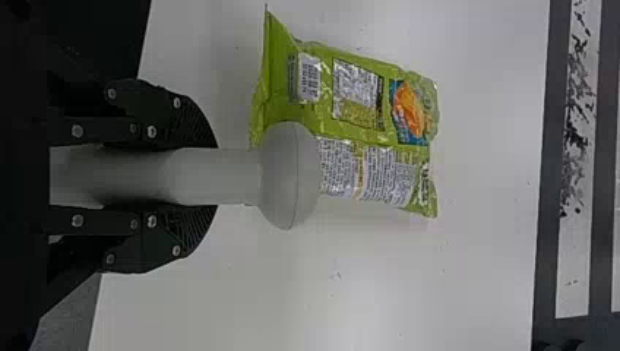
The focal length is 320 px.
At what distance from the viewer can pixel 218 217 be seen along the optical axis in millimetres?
286

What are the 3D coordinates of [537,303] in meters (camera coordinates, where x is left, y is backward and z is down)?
(-1.290, -1.826, 0.751)

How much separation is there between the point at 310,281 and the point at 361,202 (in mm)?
102

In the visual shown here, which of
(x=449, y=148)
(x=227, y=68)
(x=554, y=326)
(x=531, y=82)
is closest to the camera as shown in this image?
(x=227, y=68)

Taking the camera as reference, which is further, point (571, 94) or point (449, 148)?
point (571, 94)

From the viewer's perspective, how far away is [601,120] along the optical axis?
224.7cm

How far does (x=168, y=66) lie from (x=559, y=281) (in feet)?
8.06

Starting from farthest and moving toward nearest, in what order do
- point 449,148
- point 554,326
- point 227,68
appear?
point 554,326
point 449,148
point 227,68

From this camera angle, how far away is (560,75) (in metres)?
2.00

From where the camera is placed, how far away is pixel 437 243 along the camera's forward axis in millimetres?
413

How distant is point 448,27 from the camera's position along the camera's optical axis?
1.439 feet

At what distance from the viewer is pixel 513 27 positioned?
510 mm

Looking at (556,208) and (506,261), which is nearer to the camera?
(506,261)

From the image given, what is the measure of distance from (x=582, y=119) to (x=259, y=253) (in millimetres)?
2637

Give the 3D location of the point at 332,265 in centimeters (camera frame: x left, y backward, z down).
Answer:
(-1.9, -33.9, 9.8)

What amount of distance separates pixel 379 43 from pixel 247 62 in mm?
169

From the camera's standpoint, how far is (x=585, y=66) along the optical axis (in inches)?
84.72

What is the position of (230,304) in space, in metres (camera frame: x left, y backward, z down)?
(0.077, -0.288, 0.119)

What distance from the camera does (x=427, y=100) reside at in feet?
1.20

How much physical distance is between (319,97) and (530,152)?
1.411 feet

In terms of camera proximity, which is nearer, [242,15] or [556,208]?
[242,15]

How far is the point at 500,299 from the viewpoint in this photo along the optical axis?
0.47 metres

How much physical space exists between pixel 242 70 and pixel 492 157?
0.38 m
